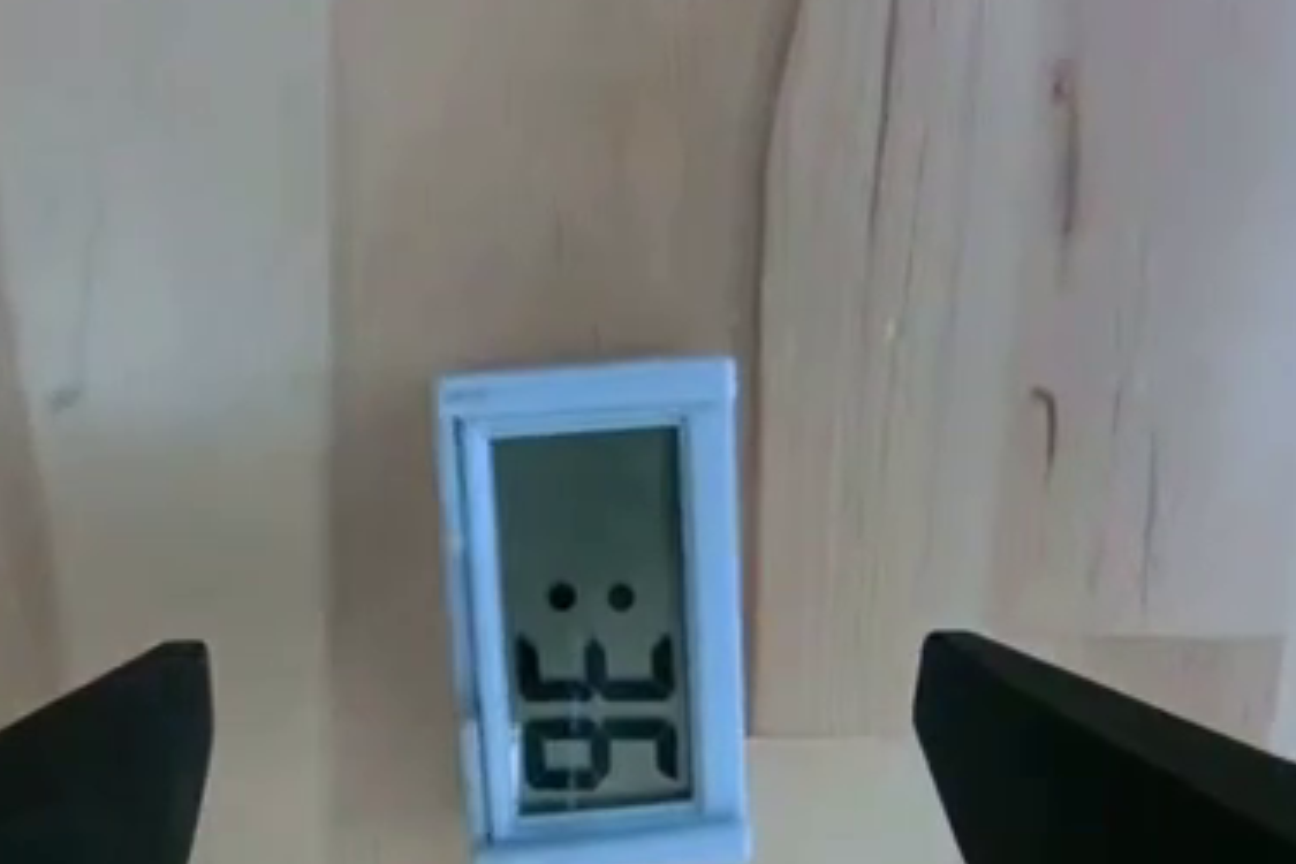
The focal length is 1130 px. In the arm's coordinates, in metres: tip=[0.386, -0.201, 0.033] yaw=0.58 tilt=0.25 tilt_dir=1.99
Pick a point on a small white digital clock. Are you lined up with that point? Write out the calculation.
Small white digital clock: at (592, 627)
Spot straight below the gripper: (567, 639)
Gap right in the image ≈ 0.003 m
Gap up in the image ≈ 0.001 m
Image right, in the arm's axes = (cos(yaw), sin(yaw)) = (cos(0.58), sin(0.58)) = (0.836, 0.548)
Image up, in the arm's axes = (-sin(yaw), cos(yaw)) = (-0.548, 0.836)
Move = gap right × image right + gap up × image up = 0.003 × (0.836, 0.548) + 0.001 × (-0.548, 0.836) = (0.002, 0.002) m
Goal = tip + move = (0.386, -0.201) + (0.002, 0.002) = (0.388, -0.199) m
Length of the move = √(0.002² + 0.002²) = 0.003 m
Lined up (within 0.02 m)? 0.003 < 0.02, so yes
